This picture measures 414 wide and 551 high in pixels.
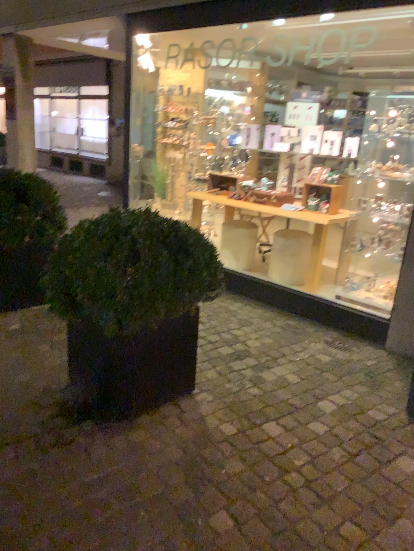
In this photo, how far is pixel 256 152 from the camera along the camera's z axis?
192 inches

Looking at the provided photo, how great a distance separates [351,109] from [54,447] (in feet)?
11.2

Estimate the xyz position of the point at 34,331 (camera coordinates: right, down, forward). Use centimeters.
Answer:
(-115, 41, 304)

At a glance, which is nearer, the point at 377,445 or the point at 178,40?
the point at 377,445

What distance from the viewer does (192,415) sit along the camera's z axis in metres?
2.26

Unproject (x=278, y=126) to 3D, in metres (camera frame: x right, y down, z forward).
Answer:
(0.74, -1.46, 4.66)

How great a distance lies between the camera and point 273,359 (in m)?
2.87

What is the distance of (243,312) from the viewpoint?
3.59 m

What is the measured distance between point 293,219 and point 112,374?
270cm

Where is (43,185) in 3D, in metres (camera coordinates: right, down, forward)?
(-1.21, -0.63, 3.37)

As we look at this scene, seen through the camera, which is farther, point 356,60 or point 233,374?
point 356,60

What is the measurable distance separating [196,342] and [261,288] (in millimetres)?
1095

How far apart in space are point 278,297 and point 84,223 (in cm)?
207

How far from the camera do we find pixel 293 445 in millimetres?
2070

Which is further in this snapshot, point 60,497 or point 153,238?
point 153,238

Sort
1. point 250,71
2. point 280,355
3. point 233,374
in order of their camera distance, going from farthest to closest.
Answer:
1. point 250,71
2. point 280,355
3. point 233,374

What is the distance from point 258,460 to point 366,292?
8.38ft

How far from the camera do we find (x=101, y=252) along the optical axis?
1.97m

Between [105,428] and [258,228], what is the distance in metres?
3.05

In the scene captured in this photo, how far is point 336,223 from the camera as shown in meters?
4.19

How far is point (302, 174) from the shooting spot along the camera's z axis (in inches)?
179

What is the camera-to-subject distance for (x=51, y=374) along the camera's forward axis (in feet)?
8.33

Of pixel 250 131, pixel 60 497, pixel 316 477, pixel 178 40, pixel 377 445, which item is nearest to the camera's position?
pixel 60 497
